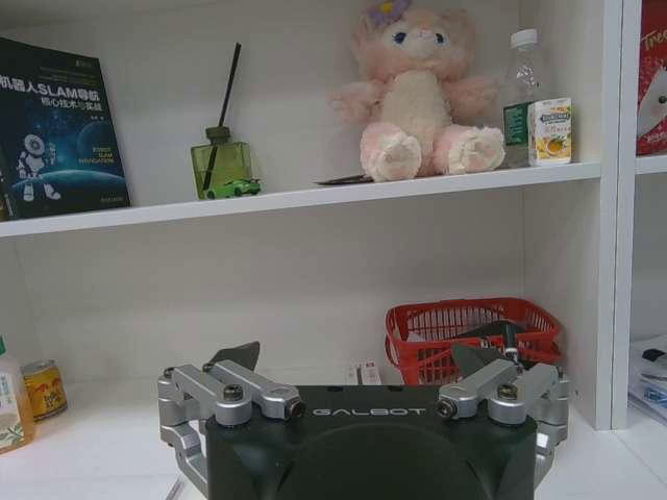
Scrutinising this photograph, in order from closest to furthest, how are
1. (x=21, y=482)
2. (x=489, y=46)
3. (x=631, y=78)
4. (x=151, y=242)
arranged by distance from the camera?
(x=631, y=78) → (x=21, y=482) → (x=489, y=46) → (x=151, y=242)

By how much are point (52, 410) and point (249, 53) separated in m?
0.687

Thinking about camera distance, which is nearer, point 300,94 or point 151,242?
point 300,94

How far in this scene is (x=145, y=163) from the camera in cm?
72.4

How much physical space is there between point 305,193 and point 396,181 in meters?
0.107

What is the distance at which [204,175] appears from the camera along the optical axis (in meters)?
0.690

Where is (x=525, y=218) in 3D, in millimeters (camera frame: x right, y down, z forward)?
(321, -64, 690)

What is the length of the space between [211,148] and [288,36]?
0.222m

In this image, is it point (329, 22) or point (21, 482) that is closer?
point (21, 482)

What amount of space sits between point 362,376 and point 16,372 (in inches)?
20.94

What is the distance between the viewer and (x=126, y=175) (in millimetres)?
730

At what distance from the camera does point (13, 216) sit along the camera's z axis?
1.862 ft

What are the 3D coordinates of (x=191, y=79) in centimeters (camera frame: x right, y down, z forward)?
(-24.5, -30.0, 69.2)

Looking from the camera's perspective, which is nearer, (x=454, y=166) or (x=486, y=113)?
(x=454, y=166)

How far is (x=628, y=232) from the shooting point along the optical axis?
470 mm

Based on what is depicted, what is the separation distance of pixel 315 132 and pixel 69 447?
61.8 cm

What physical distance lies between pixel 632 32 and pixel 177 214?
0.541m

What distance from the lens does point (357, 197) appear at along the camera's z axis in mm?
482

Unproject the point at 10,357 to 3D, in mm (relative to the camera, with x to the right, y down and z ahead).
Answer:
(-450, 141, 564)

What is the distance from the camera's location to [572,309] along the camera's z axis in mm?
557

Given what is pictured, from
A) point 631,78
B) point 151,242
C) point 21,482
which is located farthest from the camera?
point 151,242

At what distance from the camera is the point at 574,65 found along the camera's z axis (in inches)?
19.52

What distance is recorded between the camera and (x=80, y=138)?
0.654 metres
